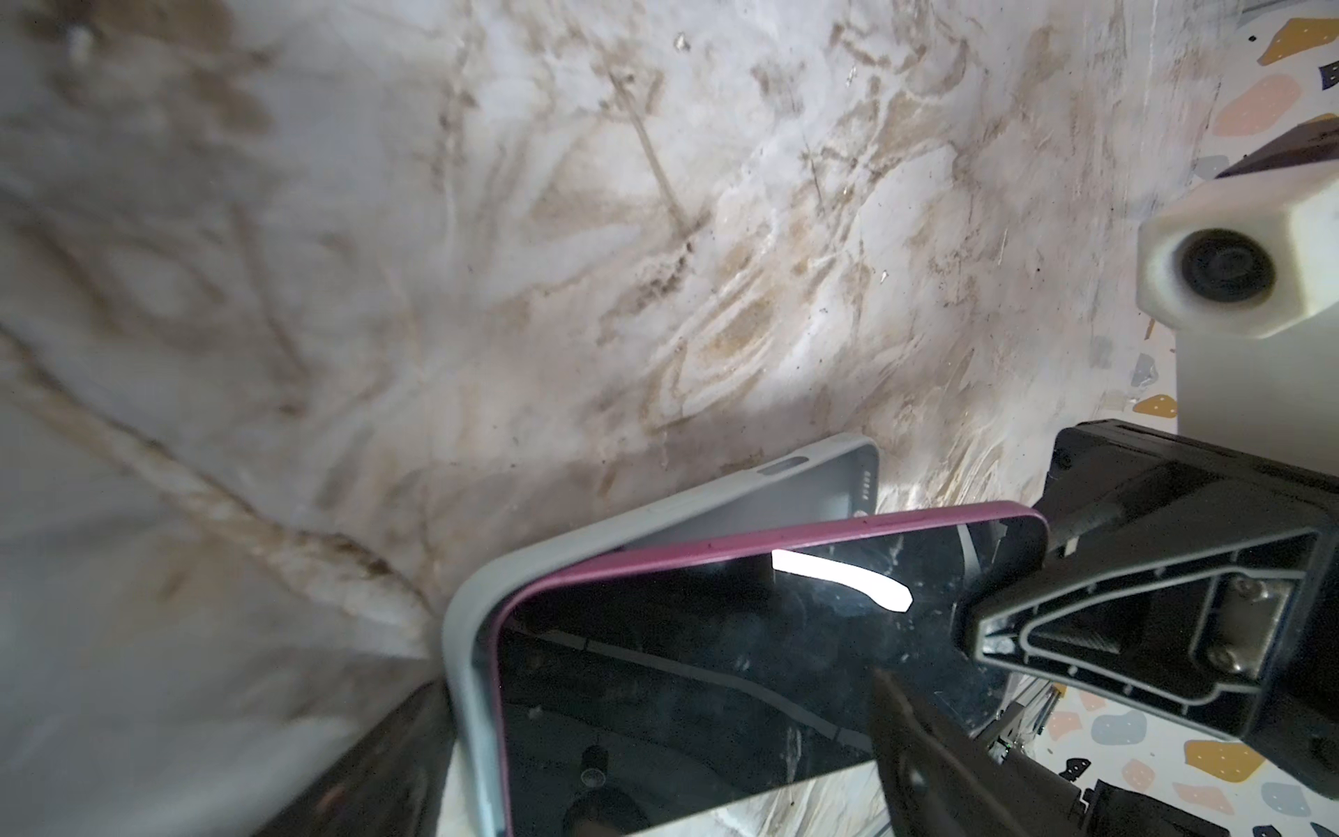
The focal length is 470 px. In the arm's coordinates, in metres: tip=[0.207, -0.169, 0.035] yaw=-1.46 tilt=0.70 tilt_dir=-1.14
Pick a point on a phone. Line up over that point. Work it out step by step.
Phone: at (685, 664)
Where the gripper would land: (622, 679)
Error right in the image: about 0.015 m
Error up in the image: about -0.002 m
Image right, in the arm's axes = (cos(yaw), sin(yaw)) = (cos(-1.46), sin(-1.46)) = (0.111, -0.994)
Image up, in the arm's axes = (-sin(yaw), cos(yaw)) = (0.994, 0.111)
Move = error right * image right + error up * image up = 0.015 * (0.111, -0.994) + (-0.002) * (0.994, 0.111) = (0.000, -0.015) m
New position = tip + move = (0.207, -0.169) + (0.000, -0.015) = (0.207, -0.184) m
Length of the move = sqrt(0.000^2 + (-0.015)^2) = 0.015 m
Lined up before moving (within 0.02 m)? 0.015 < 0.02, so yes
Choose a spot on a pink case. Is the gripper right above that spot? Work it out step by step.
Pink case: at (616, 565)
Where the gripper would land: (622, 679)
Error right in the image: about -0.001 m
Error up in the image: about 0.026 m
Image right, in the arm's axes = (cos(yaw), sin(yaw)) = (cos(-1.46), sin(-1.46)) = (0.111, -0.994)
Image up, in the arm's axes = (-sin(yaw), cos(yaw)) = (0.994, 0.111)
Move = error right * image right + error up * image up = -0.001 * (0.111, -0.994) + 0.026 * (0.994, 0.111) = (0.026, 0.004) m
New position = tip + move = (0.207, -0.169) + (0.026, 0.004) = (0.233, -0.165) m
Length of the move = sqrt(0.026^2 + 0.004^2) = 0.026 m
Lined up (within 0.02 m)? 0.026 >= 0.02, so no
